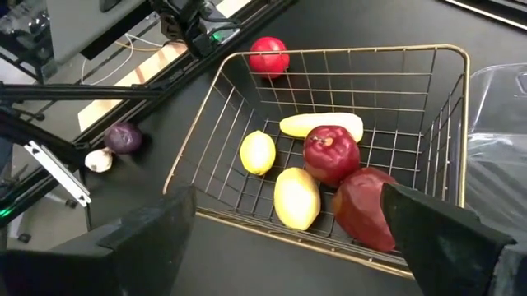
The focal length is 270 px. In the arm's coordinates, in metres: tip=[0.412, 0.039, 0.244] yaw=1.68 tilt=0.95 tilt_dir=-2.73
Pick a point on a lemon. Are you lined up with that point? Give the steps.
Lemon: at (257, 149)
Going straight down, the gripper lands at: (360, 265)
Gap right in the image ≈ -0.113 m
Gap up in the image ≈ 0.154 m
Image right, in the arm's axes = (cos(yaw), sin(yaw)) = (cos(1.68), sin(1.68)) = (-0.109, 0.994)
Image up, in the arm's axes = (-sin(yaw), cos(yaw)) = (-0.994, -0.109)
Move = gap right · image right + gap up · image up = -0.113 · (-0.109, 0.994) + 0.154 · (-0.994, -0.109) = (-0.141, -0.129) m
New position = tip + move = (0.412, 0.039) + (-0.141, -0.129) = (0.271, -0.090) m
Length of the move = √((-0.141)² + (-0.129)²) = 0.191 m
Lined up (within 0.02 m)? 0.191 ≥ 0.02, so no
